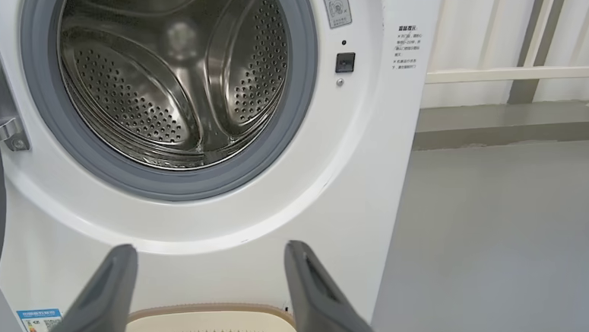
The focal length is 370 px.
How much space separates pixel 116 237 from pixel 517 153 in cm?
133.9

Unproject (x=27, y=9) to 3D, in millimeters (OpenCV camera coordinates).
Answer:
(-263, -158, 337)

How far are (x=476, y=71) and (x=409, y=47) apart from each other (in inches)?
45.27

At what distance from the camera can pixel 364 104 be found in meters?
0.477

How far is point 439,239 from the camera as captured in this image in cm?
93.5

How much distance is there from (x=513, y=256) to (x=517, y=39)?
3.134 ft

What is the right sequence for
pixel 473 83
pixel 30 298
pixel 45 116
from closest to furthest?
pixel 45 116
pixel 30 298
pixel 473 83

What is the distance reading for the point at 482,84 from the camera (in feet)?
5.432

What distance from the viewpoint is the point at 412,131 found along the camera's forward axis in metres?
0.495

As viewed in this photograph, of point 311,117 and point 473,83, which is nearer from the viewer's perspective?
point 311,117

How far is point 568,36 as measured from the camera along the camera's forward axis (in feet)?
5.122

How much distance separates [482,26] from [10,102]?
4.849 ft

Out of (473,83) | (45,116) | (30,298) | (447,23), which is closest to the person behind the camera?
(45,116)

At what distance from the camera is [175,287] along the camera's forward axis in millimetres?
525

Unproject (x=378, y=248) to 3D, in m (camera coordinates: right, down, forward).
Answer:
(0.121, 0.122, 0.575)

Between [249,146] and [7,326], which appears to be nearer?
[249,146]

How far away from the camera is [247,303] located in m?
0.571

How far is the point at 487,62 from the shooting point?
58.22 inches

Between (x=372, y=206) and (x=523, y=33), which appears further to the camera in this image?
(x=523, y=33)

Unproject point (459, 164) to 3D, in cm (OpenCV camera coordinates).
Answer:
(51.3, 0.0, 130.7)

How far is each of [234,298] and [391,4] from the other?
0.438 metres

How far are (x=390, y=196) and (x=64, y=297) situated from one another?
479 millimetres

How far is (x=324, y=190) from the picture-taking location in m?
0.506
